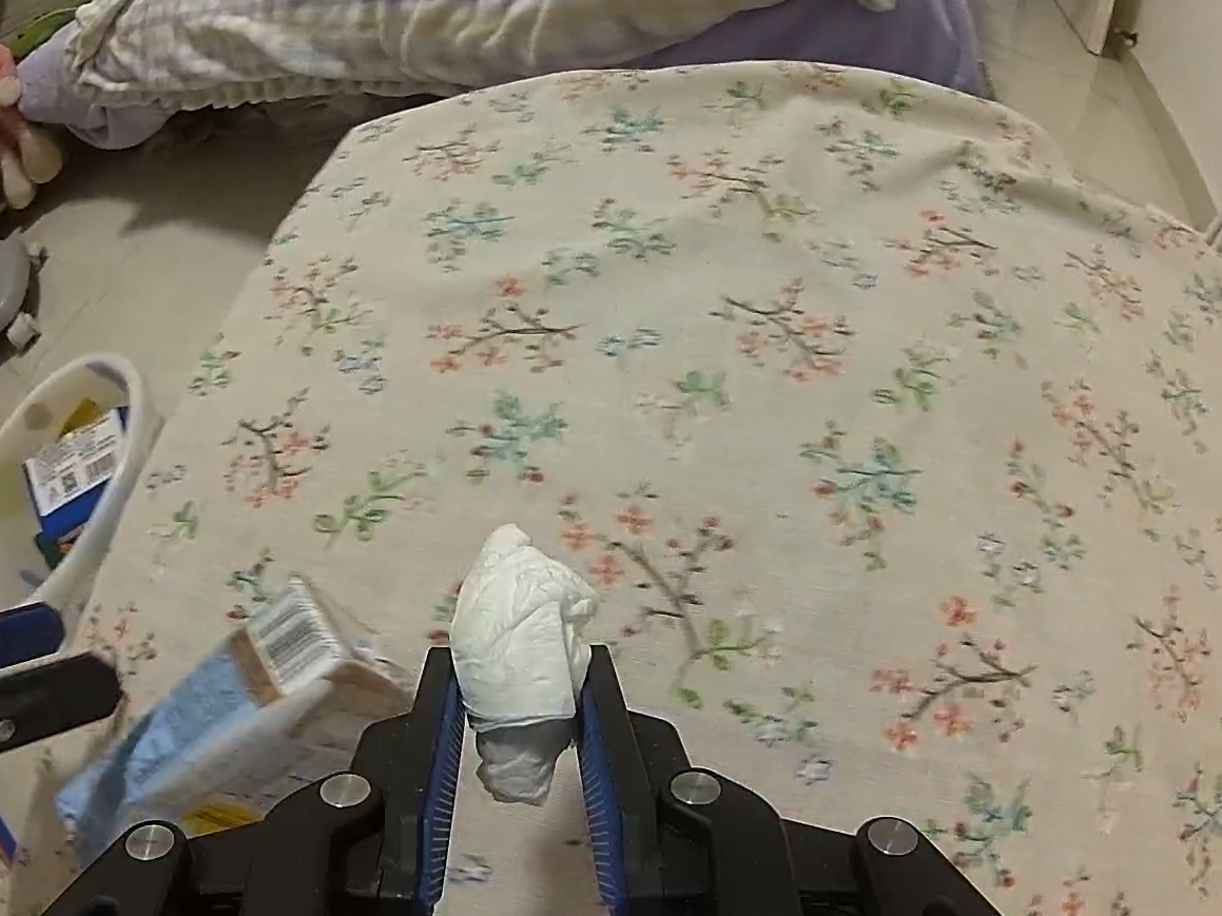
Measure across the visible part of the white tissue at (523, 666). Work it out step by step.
True size ≈ 2.3 cm
Edge pixels: (453, 650), (583, 680)
Size in the image = √((583 - 453)² + (680 - 650)²) = 133 px
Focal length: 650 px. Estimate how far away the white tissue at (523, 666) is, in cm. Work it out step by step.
Depth = focal length × true size / size in the image = 650 × 2.3 / 133 = 11.2 cm
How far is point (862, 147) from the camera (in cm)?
26.5
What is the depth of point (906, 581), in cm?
18.3
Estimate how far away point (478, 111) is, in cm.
33.7
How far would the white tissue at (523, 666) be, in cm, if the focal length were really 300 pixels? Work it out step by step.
Depth = focal length × true size / size in the image = 300 × 2.3 / 133 = 5.2 cm
